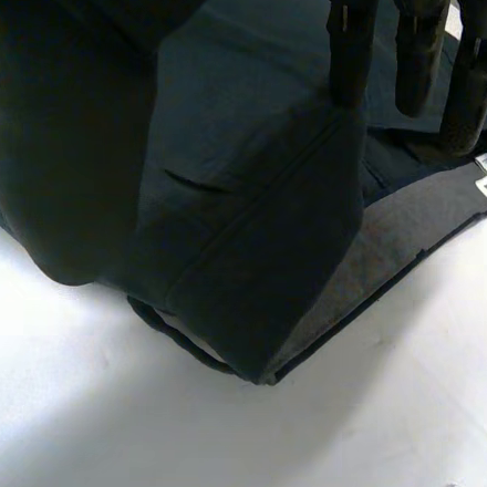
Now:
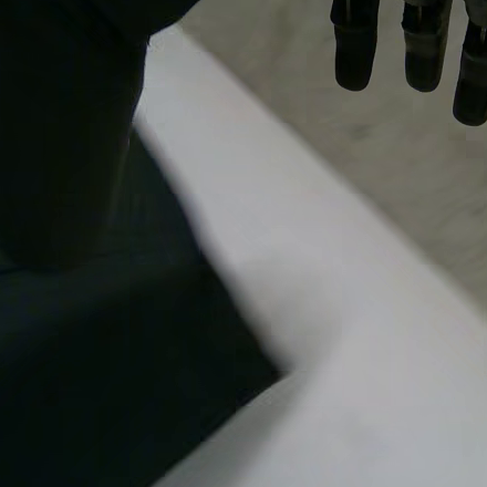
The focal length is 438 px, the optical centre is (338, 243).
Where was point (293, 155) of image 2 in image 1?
out of view
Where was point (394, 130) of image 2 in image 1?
out of view
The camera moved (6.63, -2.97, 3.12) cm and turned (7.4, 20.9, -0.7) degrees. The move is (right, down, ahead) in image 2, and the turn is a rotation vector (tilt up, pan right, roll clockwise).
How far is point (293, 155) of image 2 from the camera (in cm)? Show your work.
In image 1: out of view, so can't triangulate
Estimated depth ≈ 59.3 cm
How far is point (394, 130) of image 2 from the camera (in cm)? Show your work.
In image 1: out of view, so can't triangulate
Estimated depth ≈ 61.8 cm
